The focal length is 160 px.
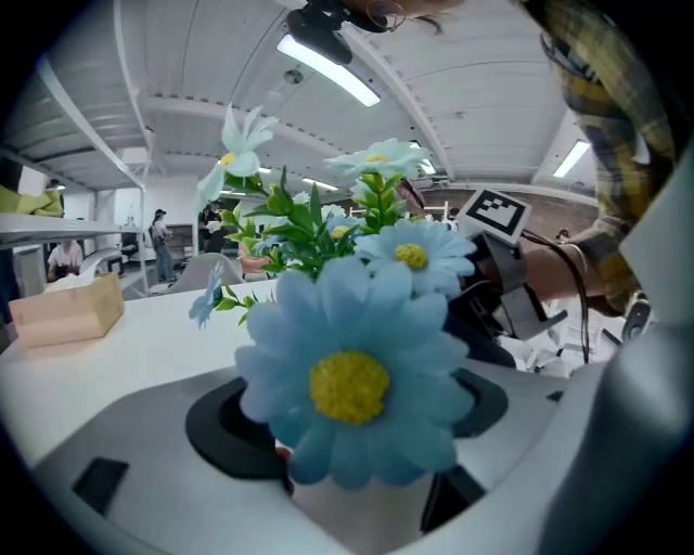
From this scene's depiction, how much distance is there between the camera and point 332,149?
2978 millimetres

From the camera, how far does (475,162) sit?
260.0cm

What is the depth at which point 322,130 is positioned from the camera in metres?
2.405

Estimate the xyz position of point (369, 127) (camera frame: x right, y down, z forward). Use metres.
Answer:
(0.329, -2.593, 2.255)

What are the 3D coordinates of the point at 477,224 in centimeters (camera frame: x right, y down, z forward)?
(13.1, -5.3, 14.0)

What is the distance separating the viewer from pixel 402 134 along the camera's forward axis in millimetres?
2351

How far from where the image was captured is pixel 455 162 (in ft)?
9.340

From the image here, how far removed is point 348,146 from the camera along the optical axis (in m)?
2.968

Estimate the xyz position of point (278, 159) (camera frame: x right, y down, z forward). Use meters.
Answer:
(-1.854, -3.011, 3.504)

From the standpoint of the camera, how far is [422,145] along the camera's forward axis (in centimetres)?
256.7

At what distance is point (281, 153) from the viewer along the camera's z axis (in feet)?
10.453

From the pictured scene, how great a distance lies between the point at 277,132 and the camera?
7.005 ft
